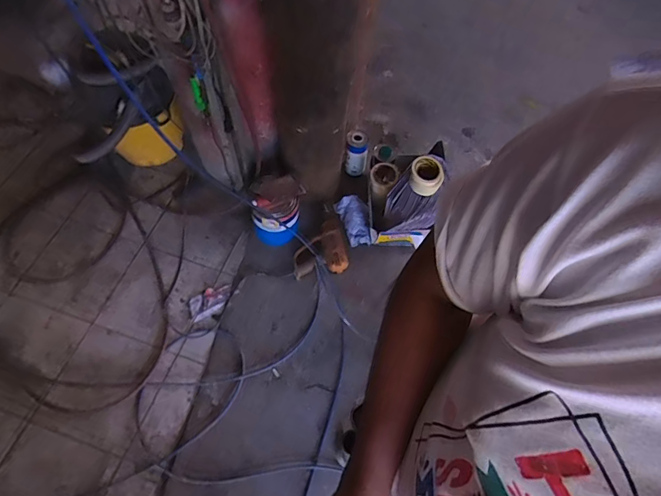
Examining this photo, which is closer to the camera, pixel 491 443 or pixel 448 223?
pixel 491 443

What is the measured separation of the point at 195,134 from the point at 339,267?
703 millimetres

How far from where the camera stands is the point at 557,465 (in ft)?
0.706

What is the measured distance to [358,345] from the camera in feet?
4.767

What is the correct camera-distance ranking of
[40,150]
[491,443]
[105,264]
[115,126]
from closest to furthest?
[491,443], [115,126], [105,264], [40,150]

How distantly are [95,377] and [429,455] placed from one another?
1355 millimetres

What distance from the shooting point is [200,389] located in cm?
139.3

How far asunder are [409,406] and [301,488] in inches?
40.06

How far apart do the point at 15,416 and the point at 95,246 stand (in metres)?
0.573

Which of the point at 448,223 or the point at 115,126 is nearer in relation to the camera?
the point at 448,223

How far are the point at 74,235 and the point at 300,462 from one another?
1.143m

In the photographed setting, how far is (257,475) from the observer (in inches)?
50.33

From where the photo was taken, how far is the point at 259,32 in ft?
3.590

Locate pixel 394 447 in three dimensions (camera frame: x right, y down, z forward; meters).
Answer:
(0.063, 0.191, 0.420)

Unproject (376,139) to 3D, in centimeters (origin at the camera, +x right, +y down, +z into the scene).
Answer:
(21.2, -49.3, 188.4)

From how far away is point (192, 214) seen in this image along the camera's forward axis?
1.669 m

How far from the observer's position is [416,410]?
16.40 inches

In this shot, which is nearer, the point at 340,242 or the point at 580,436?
the point at 580,436

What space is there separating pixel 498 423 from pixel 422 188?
3.876 feet

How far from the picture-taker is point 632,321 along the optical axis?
0.569ft

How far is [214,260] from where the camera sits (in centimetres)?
158.6

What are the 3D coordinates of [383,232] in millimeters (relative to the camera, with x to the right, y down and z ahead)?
(192, -57, 1518)

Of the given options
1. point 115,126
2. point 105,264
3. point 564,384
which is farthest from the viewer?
point 105,264
